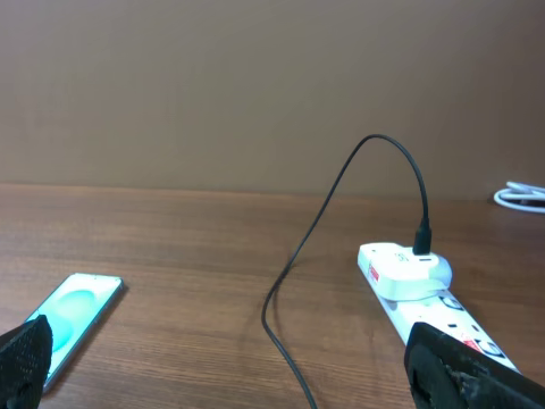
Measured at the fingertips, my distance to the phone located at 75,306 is 13 in.
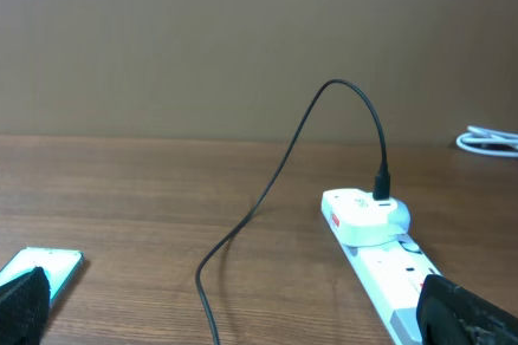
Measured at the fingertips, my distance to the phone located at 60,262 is 13 in.
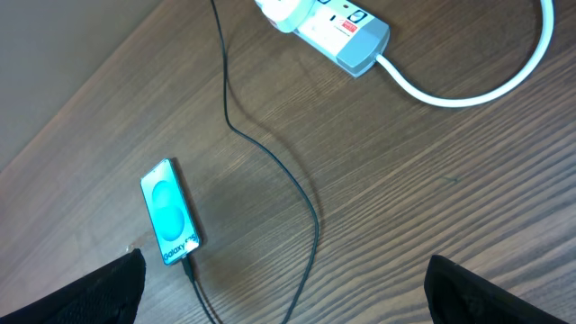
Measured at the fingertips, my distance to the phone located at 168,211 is 14 in.
